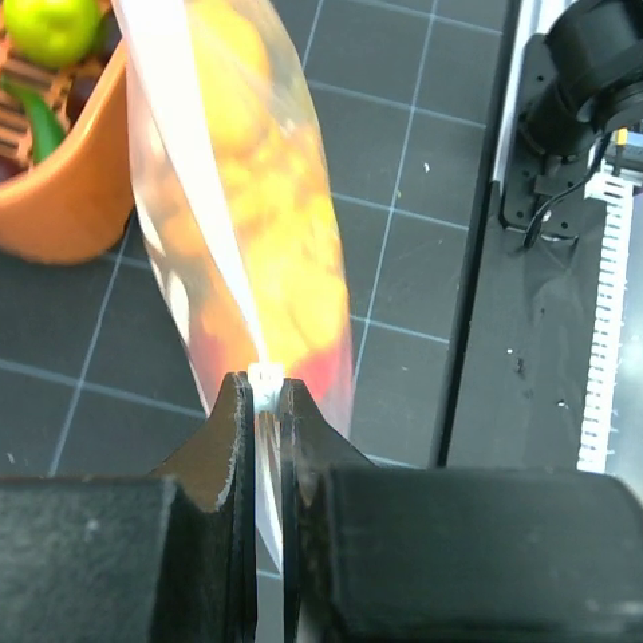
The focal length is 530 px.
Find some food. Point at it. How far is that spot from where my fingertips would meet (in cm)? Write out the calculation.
Where the fingertips would meet: at (269, 389), depth ≈ 14.9 cm
Food: at (55, 32), depth ≈ 40.3 cm
Forward = object depth − fingertip depth = 40.3 − 14.9 = 25.4 cm
Right of the fingertips ≈ -17.1 cm
Down from the fingertips ≈ -24.4 cm
Straight-line distance = √(forward² + right² + down²) = √(25.4² + (-17.1)² + (-24.4)²) = 39.2 cm
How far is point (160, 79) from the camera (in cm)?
13.0
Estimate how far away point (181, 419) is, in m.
0.42
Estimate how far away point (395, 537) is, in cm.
3.2
